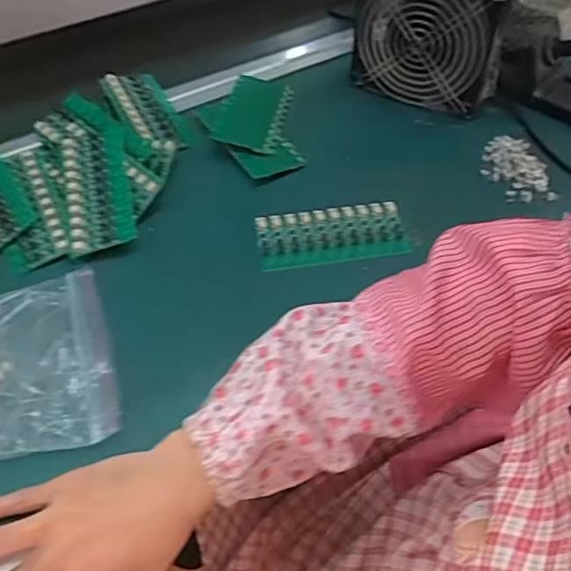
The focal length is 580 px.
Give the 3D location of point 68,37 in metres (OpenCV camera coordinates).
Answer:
(-0.286, -0.327, 0.758)

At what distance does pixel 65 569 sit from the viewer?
35.3 centimetres

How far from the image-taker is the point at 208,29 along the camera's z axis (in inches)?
31.57

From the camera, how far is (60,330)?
18.77 inches

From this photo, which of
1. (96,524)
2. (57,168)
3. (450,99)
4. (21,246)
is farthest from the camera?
(450,99)

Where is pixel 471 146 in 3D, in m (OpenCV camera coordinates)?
(0.201, -0.151, 0.624)

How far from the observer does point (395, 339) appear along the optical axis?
353 mm

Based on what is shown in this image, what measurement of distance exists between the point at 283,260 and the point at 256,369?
16.8 centimetres

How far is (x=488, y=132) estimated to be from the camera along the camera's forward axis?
2.086ft

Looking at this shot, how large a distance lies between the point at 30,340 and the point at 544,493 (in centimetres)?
38.7

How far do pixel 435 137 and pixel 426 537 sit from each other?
1.349 ft

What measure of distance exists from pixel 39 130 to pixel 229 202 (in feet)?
0.77

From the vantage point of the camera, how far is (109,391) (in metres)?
0.43

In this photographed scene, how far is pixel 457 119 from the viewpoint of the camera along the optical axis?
0.65m

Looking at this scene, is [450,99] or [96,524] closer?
[96,524]

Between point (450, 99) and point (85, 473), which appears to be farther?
point (450, 99)

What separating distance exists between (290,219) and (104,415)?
0.805ft

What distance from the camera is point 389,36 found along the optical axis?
2.036 feet

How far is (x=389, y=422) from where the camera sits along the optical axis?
35.8 centimetres

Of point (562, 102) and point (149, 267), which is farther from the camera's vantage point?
point (562, 102)

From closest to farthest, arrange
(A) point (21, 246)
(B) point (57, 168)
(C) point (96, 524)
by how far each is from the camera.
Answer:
(C) point (96, 524), (A) point (21, 246), (B) point (57, 168)

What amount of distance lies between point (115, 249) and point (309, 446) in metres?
0.29

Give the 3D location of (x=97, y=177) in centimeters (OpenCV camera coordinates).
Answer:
(-18.1, -10.5, 55.7)
